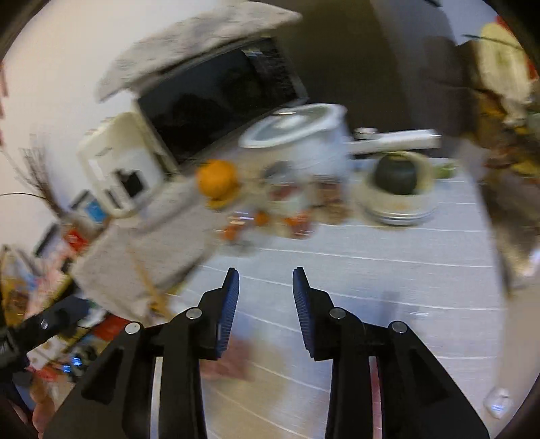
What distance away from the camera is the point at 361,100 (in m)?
0.558

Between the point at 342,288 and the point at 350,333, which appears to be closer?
the point at 350,333

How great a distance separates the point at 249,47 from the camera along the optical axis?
1.401 ft

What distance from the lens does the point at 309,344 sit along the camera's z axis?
67mm

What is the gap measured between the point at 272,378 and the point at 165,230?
0.537 m

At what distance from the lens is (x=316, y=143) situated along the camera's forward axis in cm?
34.9

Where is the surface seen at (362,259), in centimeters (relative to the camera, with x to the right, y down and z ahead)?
(16.0, 5.9, 31.6)

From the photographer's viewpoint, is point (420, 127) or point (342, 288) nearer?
point (342, 288)

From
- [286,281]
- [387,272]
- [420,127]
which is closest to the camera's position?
[387,272]

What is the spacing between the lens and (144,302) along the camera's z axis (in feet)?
2.062

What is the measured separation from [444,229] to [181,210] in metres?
0.669

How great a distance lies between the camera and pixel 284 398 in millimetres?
203

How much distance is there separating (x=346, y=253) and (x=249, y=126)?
1.414 feet

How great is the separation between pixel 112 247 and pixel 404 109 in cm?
100.3

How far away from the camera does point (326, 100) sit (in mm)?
681

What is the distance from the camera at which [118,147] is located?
45.4 centimetres

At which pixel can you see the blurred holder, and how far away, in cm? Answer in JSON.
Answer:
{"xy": [233, 359], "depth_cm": 27.2}

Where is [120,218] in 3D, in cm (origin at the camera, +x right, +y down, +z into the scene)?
(-46.7, -1.4, 54.6)
